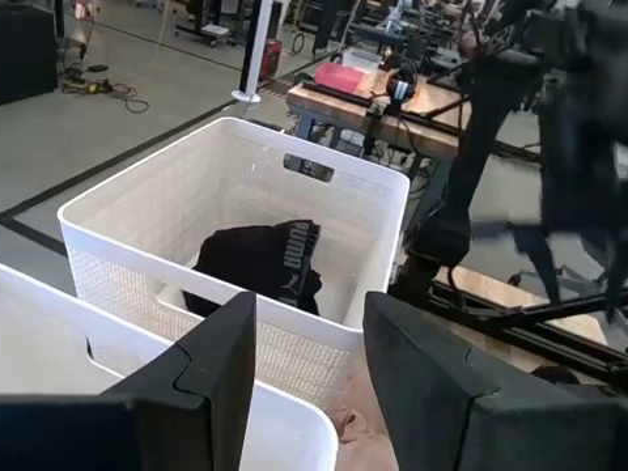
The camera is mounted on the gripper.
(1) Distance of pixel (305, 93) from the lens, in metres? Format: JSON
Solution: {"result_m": 1.736}
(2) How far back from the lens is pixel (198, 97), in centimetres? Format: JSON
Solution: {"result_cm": 382.8}
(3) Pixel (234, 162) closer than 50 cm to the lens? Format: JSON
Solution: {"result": false}
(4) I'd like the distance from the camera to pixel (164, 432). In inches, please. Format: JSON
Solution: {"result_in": 1.5}
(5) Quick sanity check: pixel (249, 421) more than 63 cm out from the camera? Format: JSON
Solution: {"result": false}
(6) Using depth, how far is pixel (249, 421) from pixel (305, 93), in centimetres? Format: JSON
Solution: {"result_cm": 162.2}
